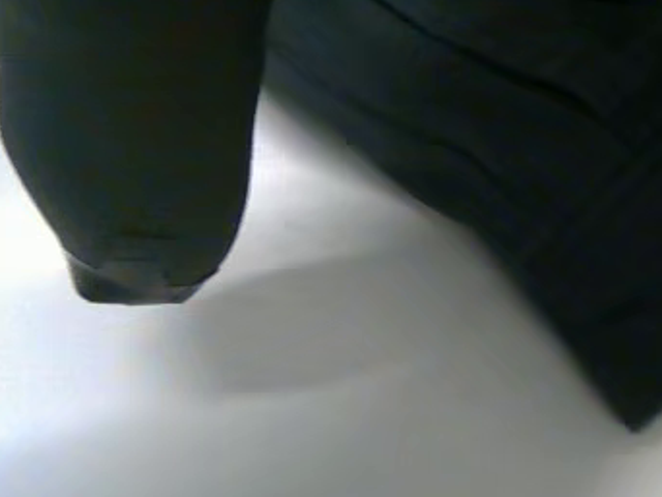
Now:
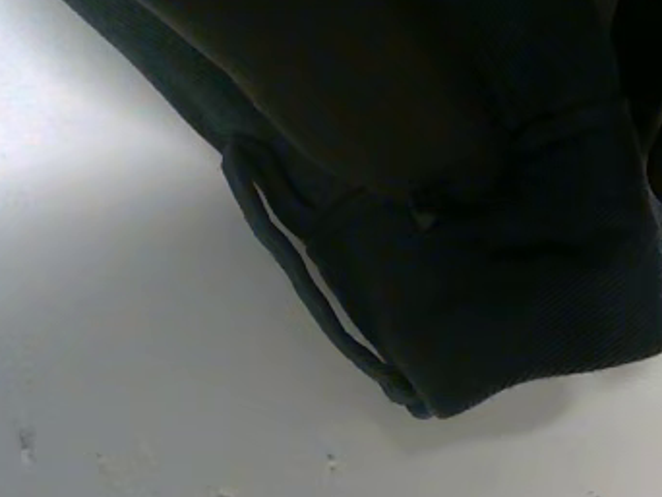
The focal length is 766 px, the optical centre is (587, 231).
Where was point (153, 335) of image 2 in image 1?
out of view
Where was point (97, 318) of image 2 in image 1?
out of view
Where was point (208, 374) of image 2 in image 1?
out of view
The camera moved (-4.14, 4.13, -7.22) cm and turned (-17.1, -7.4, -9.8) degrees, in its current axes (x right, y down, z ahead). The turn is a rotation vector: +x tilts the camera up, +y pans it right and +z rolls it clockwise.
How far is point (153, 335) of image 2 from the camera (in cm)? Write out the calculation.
In image 1: out of view, so can't triangulate
Depth by eye ~ 12.9 cm
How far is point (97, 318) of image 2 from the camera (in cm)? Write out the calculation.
In image 1: out of view, so can't triangulate
Depth by eye ~ 12.6 cm
